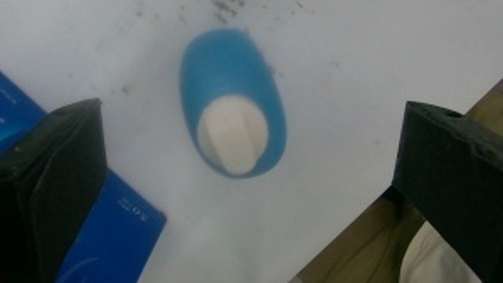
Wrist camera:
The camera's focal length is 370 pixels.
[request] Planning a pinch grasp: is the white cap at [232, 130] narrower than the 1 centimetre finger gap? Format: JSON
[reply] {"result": false}
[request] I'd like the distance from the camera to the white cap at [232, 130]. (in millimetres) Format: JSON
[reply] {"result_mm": 161}
